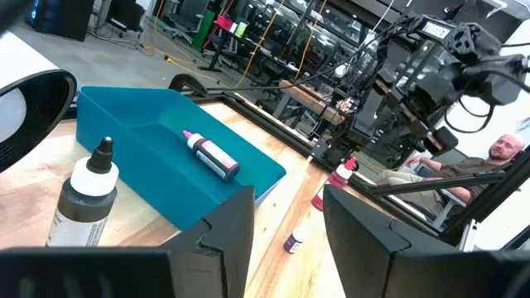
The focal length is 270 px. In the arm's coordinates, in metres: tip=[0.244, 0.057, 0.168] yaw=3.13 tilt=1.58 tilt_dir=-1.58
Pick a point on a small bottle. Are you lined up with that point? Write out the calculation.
Small bottle: at (89, 193)
Spot straight below the gripper: below the picture
Gap right in the picture ≈ -0.097 m
Gap up in the picture ≈ 0.061 m
Picture right, in the arm's axes = (cos(yaw), sin(yaw)) = (cos(3.13), sin(3.13)) = (-1.000, 0.012)
Picture up, in the arm's axes = (-sin(yaw), cos(yaw)) = (-0.012, -1.000)
Move = gap right × picture right + gap up × picture up = -0.097 × (-1.000, 0.012) + 0.061 × (-0.012, -1.000) = (0.096, -0.062) m
Target = tip + move = (0.244, 0.057) + (0.096, -0.062) = (0.340, -0.005) m
Length of the move = √(0.096² + (-0.062)²) = 0.114 m
Lined up (within 0.02 m)? 0.114 ≥ 0.02, so no
